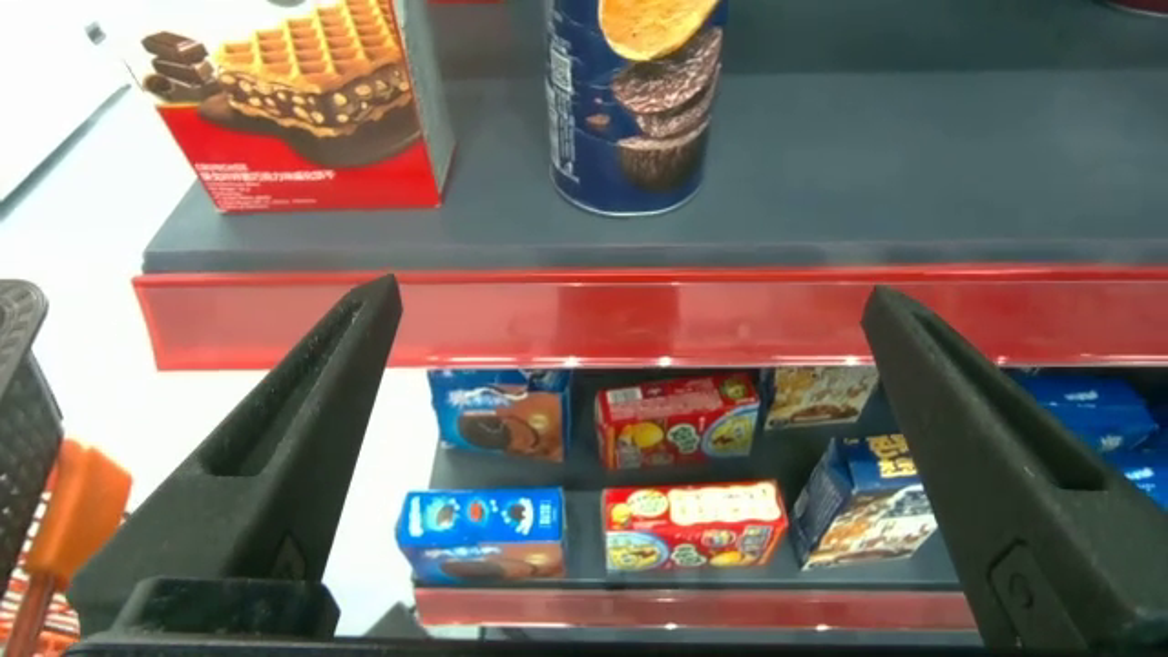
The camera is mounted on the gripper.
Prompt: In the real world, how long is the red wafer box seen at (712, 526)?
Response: Approximately 14.4 cm.

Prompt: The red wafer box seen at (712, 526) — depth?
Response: Approximately 47.4 cm.

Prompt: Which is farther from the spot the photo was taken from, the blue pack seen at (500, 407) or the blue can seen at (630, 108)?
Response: The blue pack.

